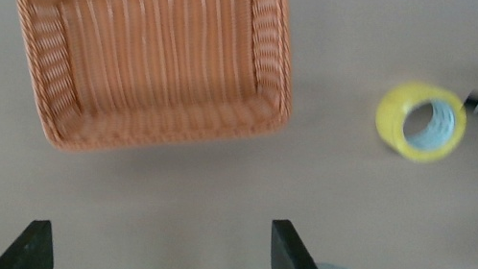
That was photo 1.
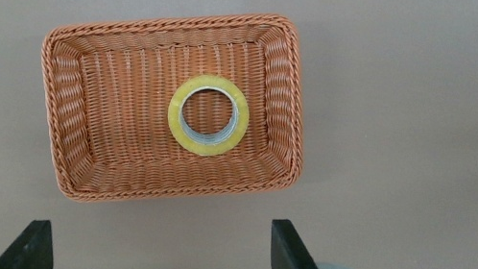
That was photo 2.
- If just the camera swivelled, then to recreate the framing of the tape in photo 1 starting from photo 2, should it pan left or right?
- Left.
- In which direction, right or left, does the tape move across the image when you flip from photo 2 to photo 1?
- Right.
